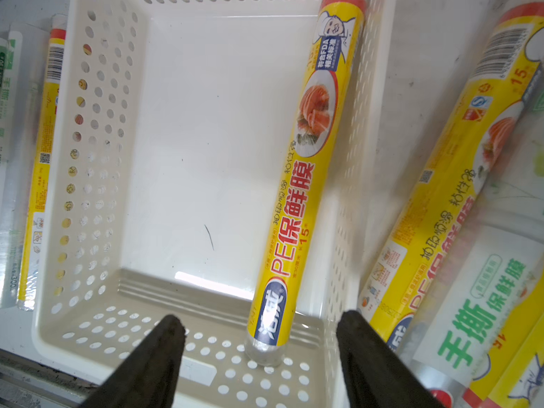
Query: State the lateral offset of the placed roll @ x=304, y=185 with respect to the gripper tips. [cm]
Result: right by 4cm
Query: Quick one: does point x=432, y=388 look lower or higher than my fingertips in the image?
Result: lower
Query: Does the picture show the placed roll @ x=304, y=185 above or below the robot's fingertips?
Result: above
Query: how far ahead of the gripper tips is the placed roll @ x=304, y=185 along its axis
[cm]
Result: 12cm
